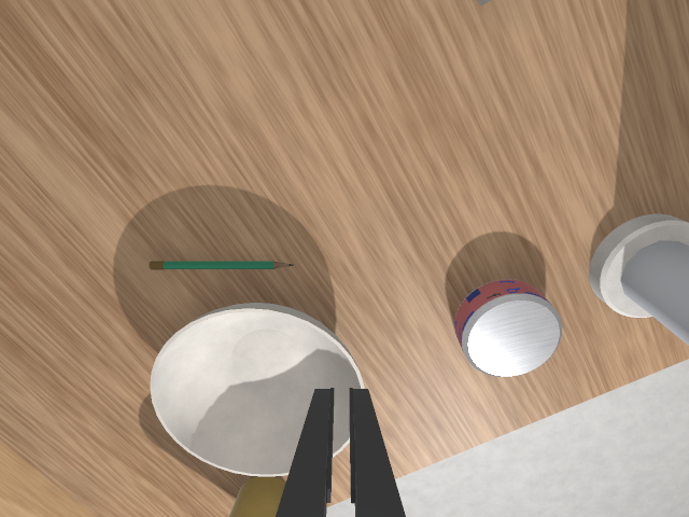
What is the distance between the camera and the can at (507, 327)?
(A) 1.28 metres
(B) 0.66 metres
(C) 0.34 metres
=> (C)
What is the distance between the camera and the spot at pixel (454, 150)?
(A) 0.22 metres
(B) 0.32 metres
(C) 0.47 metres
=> (B)
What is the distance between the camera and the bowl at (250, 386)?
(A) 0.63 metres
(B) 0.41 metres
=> (B)
